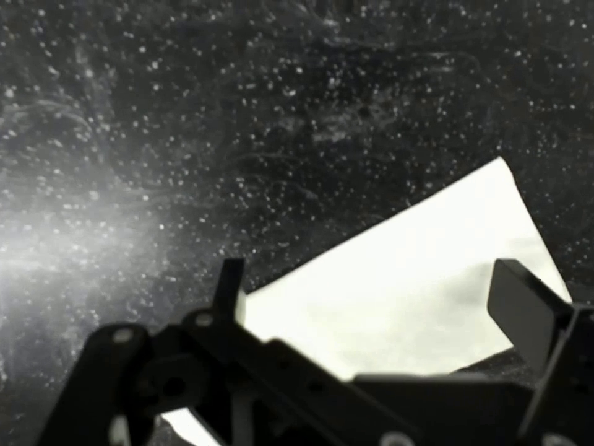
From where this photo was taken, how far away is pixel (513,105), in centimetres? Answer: Roughly 14.4 cm.
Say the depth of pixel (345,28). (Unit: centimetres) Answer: Roughly 13.4 cm.
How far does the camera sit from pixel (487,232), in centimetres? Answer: It's 16.4 cm away.
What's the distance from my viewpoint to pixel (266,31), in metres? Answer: 0.134 m.
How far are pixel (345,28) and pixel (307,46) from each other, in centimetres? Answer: About 1.2 cm apart.
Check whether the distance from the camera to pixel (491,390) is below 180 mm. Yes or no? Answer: yes
